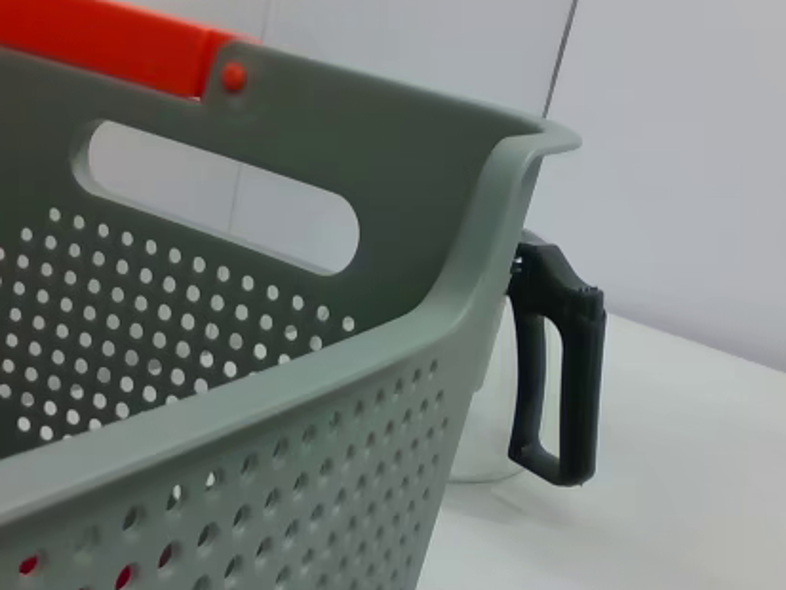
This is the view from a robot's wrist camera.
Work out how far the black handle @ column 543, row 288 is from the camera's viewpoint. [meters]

0.507 meters

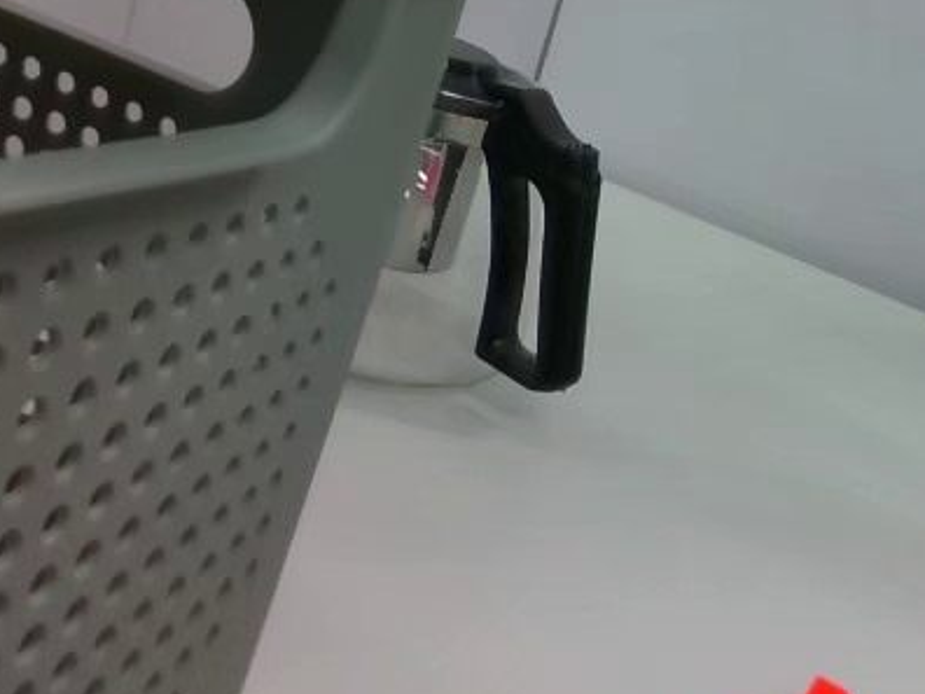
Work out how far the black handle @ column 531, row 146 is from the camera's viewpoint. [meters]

0.495 meters

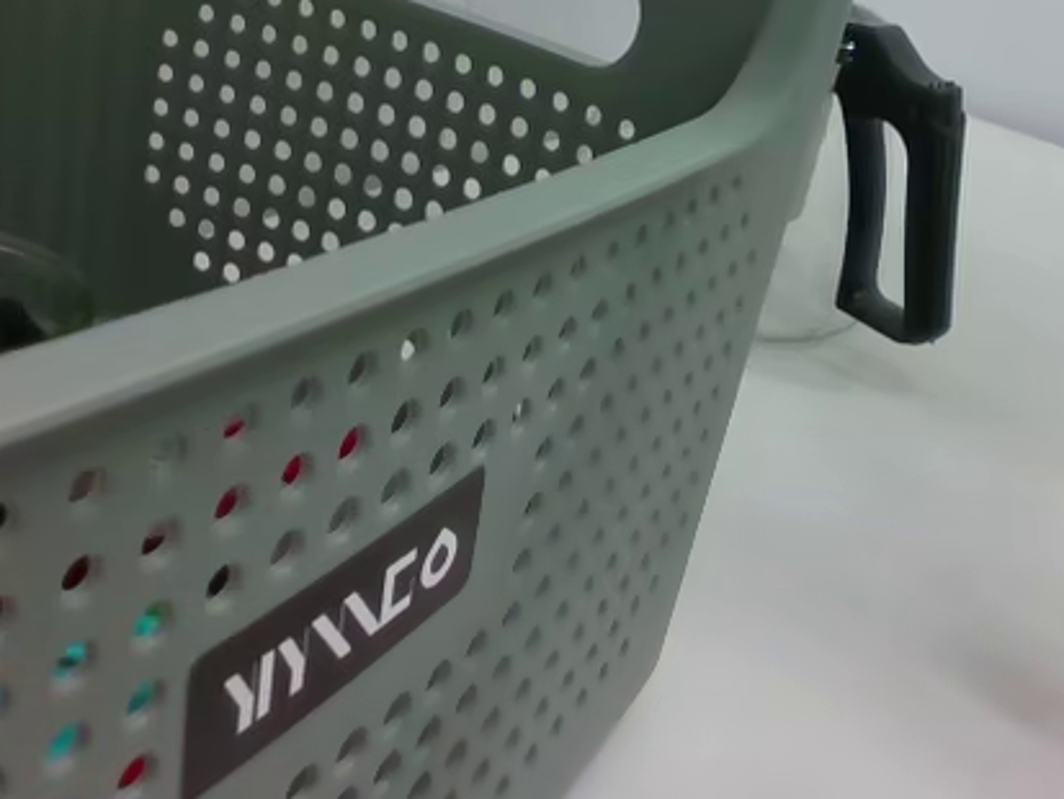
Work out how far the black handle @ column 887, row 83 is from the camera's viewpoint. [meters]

0.520 meters

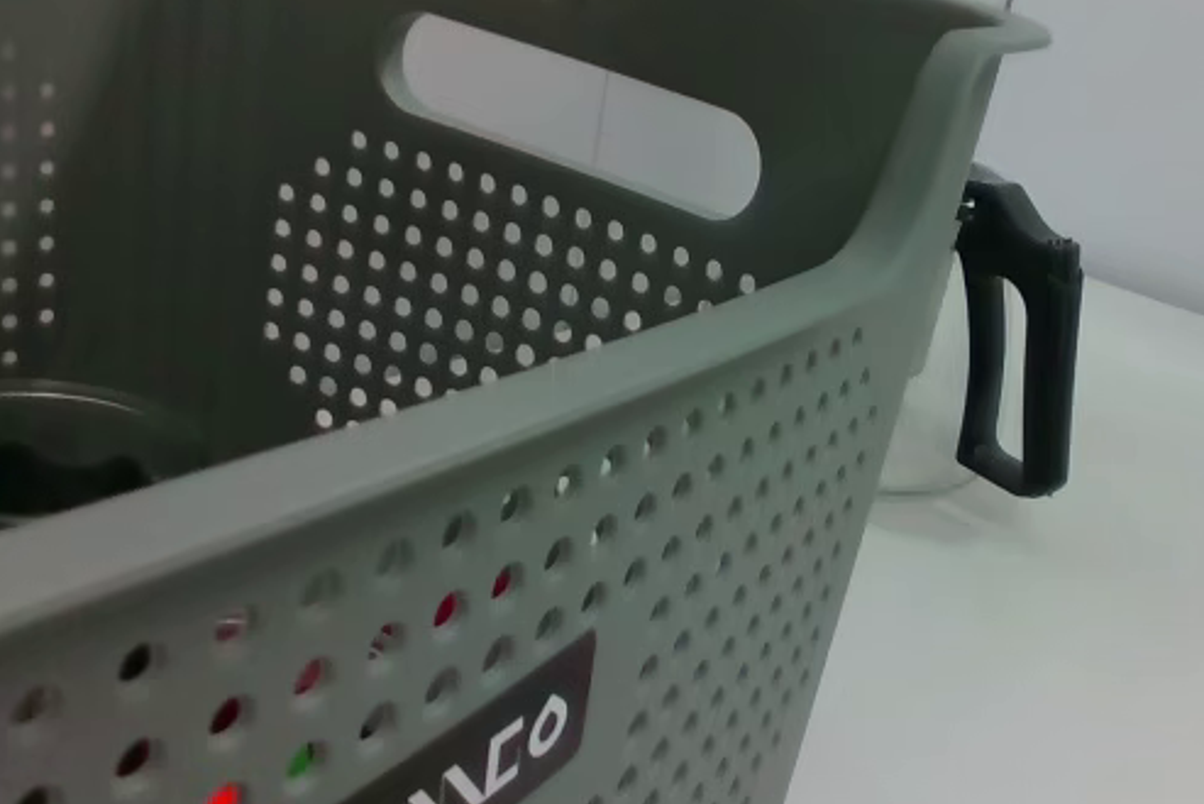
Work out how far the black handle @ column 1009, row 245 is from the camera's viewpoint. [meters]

0.500 meters

